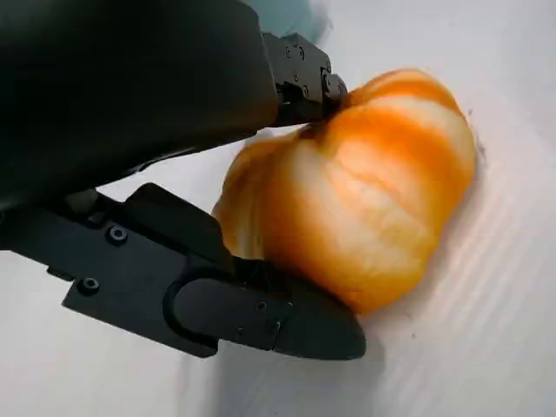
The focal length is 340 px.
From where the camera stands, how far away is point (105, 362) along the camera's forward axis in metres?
0.203

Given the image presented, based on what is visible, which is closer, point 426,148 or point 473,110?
point 426,148

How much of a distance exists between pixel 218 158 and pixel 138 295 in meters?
0.171

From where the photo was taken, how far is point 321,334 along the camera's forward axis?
98 mm

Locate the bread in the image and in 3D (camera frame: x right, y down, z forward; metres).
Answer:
(374, 192), at (0.026, -0.005, 0.098)

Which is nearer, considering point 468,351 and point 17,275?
point 468,351

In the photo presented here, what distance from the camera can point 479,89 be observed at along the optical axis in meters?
0.142

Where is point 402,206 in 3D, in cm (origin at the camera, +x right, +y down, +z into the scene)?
(3.5, -0.1, 9.9)

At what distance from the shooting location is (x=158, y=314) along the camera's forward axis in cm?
8.3

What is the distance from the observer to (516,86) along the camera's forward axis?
0.133m

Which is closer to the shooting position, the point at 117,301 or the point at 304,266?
the point at 117,301

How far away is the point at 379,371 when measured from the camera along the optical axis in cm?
11.2

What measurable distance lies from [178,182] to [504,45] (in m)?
0.216

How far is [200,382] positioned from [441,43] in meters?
0.200

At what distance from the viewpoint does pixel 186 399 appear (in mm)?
154

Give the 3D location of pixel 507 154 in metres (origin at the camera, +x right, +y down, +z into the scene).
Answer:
(0.080, -0.020, 0.121)

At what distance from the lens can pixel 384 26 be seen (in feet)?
0.672

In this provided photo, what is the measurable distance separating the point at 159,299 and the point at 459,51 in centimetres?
16.7
